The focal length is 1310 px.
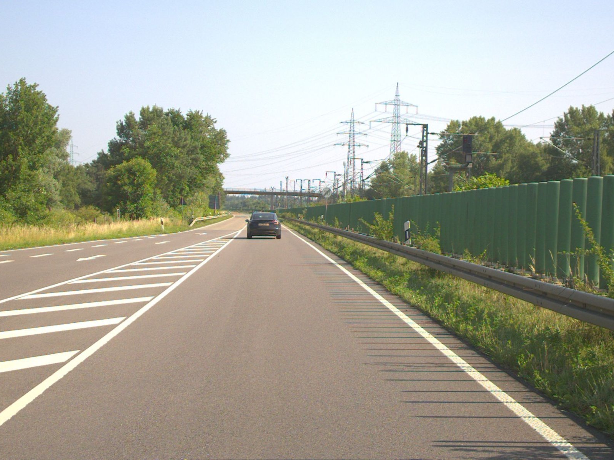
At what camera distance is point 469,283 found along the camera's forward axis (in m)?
23.9

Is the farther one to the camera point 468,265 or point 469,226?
point 469,226

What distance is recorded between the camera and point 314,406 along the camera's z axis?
33.9 ft

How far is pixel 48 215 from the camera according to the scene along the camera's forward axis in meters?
66.1

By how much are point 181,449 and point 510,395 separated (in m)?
3.54

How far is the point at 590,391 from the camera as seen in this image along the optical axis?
10.7 meters

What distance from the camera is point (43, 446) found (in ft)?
27.4

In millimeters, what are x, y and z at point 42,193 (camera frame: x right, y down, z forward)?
(-13413, -1815, 66321)

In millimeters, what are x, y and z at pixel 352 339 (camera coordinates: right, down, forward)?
(532, 1288, 15590)

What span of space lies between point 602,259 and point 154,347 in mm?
5015

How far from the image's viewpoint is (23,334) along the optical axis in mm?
15640

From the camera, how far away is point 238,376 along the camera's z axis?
12.0 metres

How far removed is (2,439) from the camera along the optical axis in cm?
847

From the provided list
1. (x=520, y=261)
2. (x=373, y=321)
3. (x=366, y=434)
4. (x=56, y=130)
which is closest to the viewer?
(x=366, y=434)

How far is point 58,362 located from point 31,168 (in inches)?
2031

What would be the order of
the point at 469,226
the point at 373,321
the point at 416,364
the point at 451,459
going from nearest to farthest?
the point at 451,459, the point at 416,364, the point at 373,321, the point at 469,226

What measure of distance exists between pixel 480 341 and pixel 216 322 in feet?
12.8

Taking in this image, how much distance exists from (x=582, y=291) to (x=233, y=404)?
4.95 meters

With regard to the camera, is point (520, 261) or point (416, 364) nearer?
point (416, 364)

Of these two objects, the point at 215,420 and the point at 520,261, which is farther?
the point at 520,261

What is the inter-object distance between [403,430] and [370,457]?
1.06m

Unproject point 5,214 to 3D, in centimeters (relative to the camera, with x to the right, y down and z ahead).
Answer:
(-1378, -72, 5993)

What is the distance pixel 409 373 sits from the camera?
12318 mm
